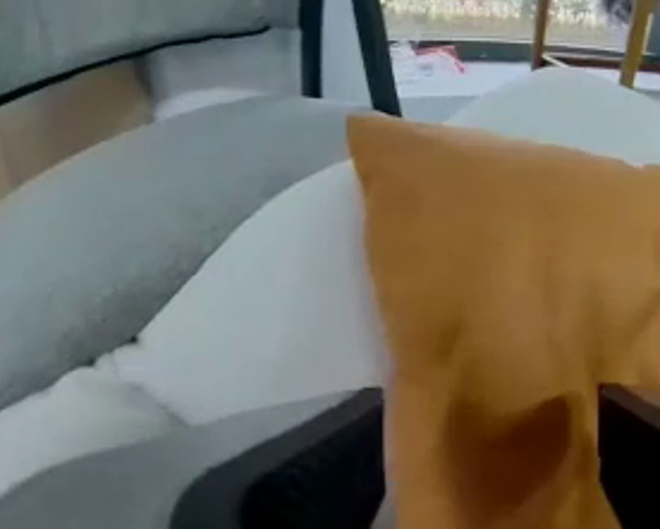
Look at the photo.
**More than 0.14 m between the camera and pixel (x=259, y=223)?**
yes

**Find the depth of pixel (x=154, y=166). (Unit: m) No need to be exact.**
0.31

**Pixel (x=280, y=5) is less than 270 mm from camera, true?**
no

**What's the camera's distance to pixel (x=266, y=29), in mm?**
461

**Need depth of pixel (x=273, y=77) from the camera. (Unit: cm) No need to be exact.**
57

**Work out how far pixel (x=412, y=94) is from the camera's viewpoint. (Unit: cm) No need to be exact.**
56

